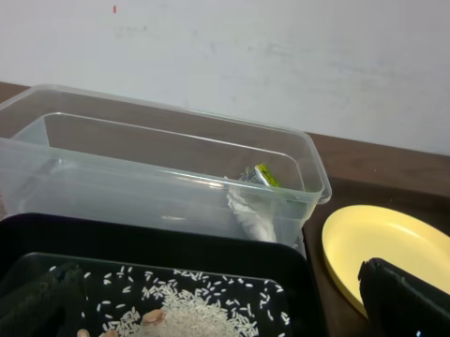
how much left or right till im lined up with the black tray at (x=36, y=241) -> 6.5 inches to the left
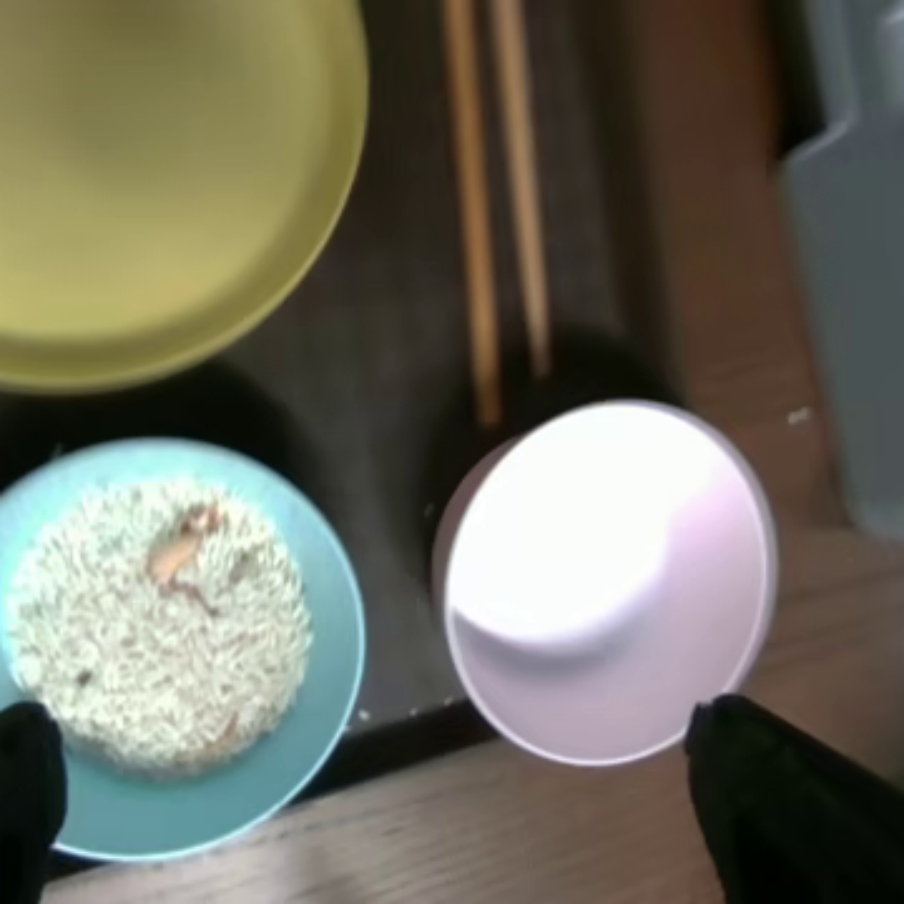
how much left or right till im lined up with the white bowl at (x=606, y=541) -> 3.5 inches to the right
